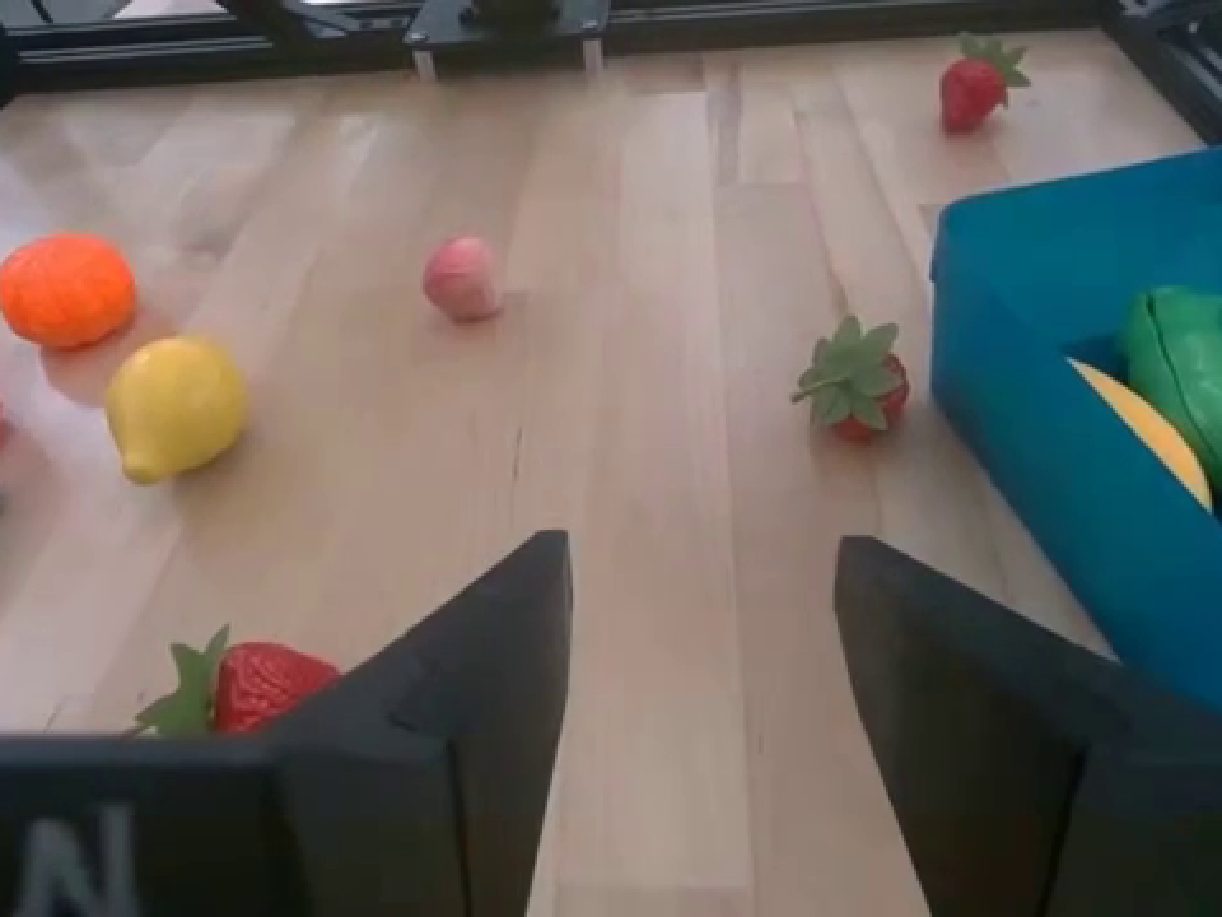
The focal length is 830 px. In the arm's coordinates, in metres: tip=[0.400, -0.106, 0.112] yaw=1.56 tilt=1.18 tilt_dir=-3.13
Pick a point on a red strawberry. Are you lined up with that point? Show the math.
Red strawberry: pixel (976, 80)
Where the gripper would land if lowered vertically: (696, 915)
Offset right in the image ≈ 0.163 m
Offset up in the image ≈ 0.364 m
Image right, in the arm's axes = (cos(yaw), sin(yaw)) = (cos(1.56), sin(1.56)) = (0.011, 1.000)
Image up, in the arm's axes = (-sin(yaw), cos(yaw)) = (-1.000, 0.011)
Move = offset right × image right + offset up × image up = 0.163 × (0.011, 1.000) + 0.364 × (-1.000, 0.011) = (-0.362, 0.167) m
Target = tip + move = (0.400, -0.106) + (-0.362, 0.167) = (0.038, 0.061) m
Length of the move = √((-0.362)² + 0.167²) = 0.399 m
Lined up (within 0.02 m)? 0.399 ≥ 0.02, so no
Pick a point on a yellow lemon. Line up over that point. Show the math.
Yellow lemon: pixel (174, 406)
Where the gripper would land if lowered vertically: (696, 915)
Offset right in the image ≈ -0.168 m
Offset up in the image ≈ 0.147 m
Image right, in the arm's axes = (cos(yaw), sin(yaw)) = (cos(1.56), sin(1.56)) = (0.011, 1.000)
Image up, in the arm's axes = (-sin(yaw), cos(yaw)) = (-1.000, 0.011)
Move = offset right × image right + offset up × image up = -0.168 × (0.011, 1.000) + 0.147 × (-1.000, 0.011) = (-0.149, -0.166) m
Target = tip + move = (0.400, -0.106) + (-0.149, -0.166) = (0.251, -0.272) m
Length of the move = √((-0.149)² + (-0.166)²) = 0.223 m
Already lined up (within 0.02 m)? 0.223 ≥ 0.02, so no
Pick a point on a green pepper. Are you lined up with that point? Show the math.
Green pepper: pixel (1187, 368)
Where the gripper would land if lowered vertically: (696, 915)
Offset right in the image ≈ 0.163 m
Offset up in the image ≈ 0.141 m
Image right, in the arm's axes = (cos(yaw), sin(yaw)) = (cos(1.56), sin(1.56)) = (0.011, 1.000)
Image up, in the arm's axes = (-sin(yaw), cos(yaw)) = (-1.000, 0.011)
Move = offset right × image right + offset up × image up = 0.163 × (0.011, 1.000) + 0.141 × (-1.000, 0.011) = (-0.139, 0.165) m
Target = tip + move = (0.400, -0.106) + (-0.139, 0.165) = (0.261, 0.059) m
Length of the move = √((-0.139)² + 0.165²) = 0.216 m
Lined up (within 0.02 m)? 0.216 ≥ 0.02, so no
